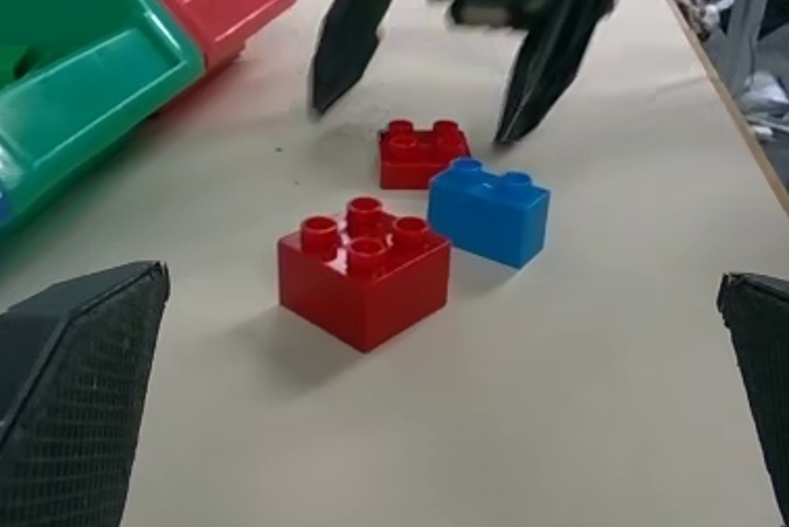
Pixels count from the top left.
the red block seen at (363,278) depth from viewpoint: 19.9cm
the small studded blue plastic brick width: 2.4cm
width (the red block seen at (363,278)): 4.1cm
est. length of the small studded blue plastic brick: 3.6cm
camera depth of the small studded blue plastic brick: 24.0cm
